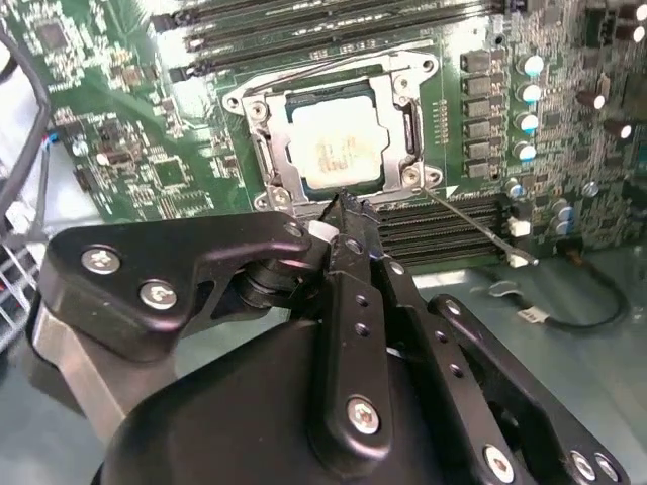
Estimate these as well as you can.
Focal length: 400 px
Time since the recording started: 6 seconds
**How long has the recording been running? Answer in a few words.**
6 seconds

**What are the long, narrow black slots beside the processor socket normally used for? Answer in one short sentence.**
They hold a computer's memory modules.

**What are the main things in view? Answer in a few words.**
Black robotic gripper, circuit board, processor socket, cables

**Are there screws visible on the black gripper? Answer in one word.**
Yes

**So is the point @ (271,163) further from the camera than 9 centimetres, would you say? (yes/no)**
Yes.

